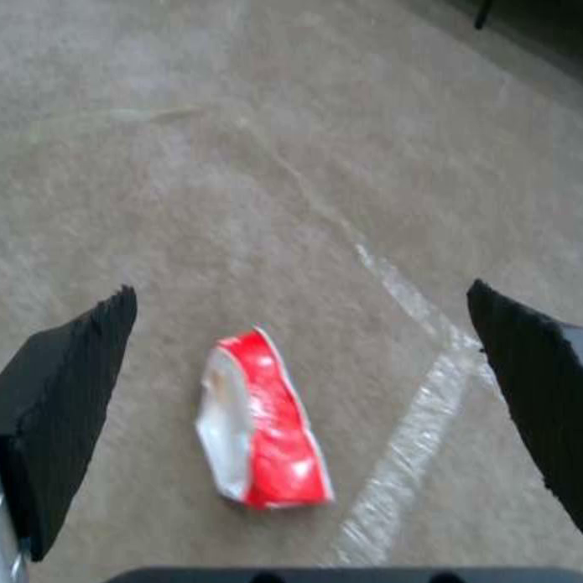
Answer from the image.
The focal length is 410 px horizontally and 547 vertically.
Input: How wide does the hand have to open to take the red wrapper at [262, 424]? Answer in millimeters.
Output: About 104 mm.
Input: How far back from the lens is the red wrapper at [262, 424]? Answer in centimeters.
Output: About 35.7 cm.
